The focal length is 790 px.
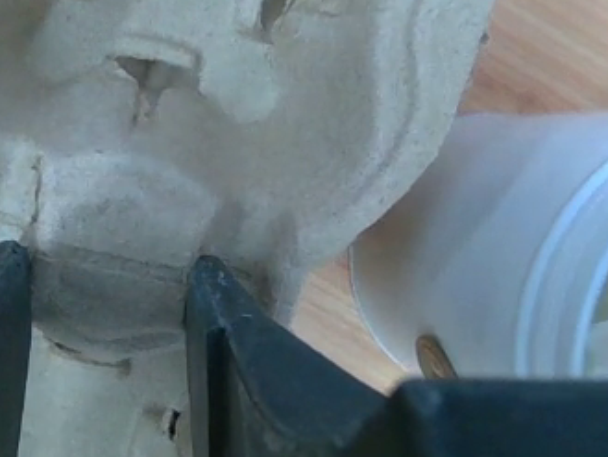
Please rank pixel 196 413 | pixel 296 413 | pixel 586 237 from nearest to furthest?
pixel 296 413 → pixel 196 413 → pixel 586 237

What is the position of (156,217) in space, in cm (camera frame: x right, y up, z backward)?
(-2.7, 0.2, -14.3)

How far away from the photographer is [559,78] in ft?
1.046

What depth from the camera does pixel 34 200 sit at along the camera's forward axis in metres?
0.141

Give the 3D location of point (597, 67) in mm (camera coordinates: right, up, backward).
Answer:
(108, 61, -321)

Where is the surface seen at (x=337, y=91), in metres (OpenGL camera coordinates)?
(0.006, 0.026, -0.155)

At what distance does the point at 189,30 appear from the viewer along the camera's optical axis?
0.548 feet

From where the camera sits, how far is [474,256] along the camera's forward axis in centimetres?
21.1

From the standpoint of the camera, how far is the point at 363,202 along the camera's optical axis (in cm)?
14.9

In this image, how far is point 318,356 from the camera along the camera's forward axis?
3.80 inches

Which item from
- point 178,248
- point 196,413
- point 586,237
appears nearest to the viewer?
point 196,413

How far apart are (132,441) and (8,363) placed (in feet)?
0.205

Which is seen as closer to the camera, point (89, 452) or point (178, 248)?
point (178, 248)

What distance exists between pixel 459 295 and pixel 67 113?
0.366ft

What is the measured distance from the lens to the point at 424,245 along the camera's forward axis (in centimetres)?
24.0

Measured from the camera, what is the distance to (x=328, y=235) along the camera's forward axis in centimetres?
14.9

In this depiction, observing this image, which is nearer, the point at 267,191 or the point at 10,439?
the point at 10,439

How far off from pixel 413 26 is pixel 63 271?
7.6 centimetres

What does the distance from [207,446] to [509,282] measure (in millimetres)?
100

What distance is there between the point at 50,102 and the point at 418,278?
126mm

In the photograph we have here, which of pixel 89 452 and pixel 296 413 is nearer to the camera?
pixel 296 413

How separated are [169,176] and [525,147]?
11.8cm

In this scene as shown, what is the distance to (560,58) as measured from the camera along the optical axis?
1.044 ft
